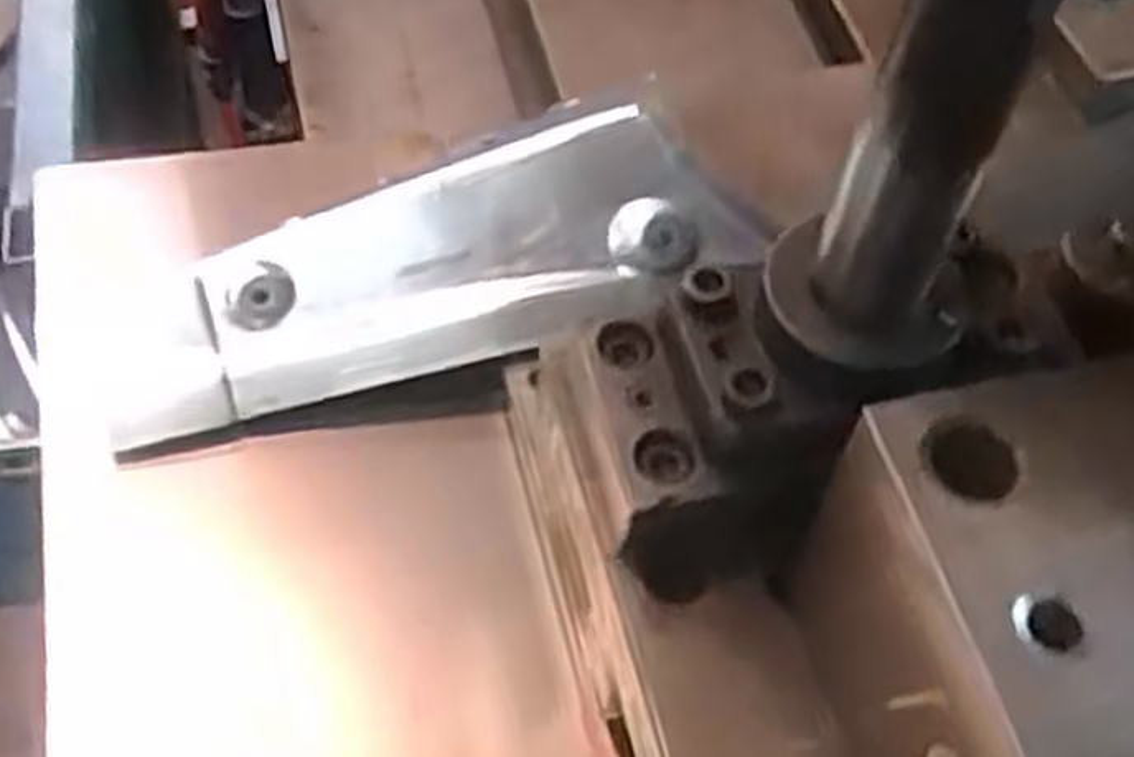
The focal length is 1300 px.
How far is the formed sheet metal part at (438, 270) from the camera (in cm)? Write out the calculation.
Edge pixels: (113, 449), (737, 201)
Real span ~ 30.5 cm
Apparent span = sqrt((737 - 113)**2 + (449 - 201)**2) = 671 px
Distance = focal length * real span / apparent span = 1300 * 30.5 / 671 = 59.1 cm
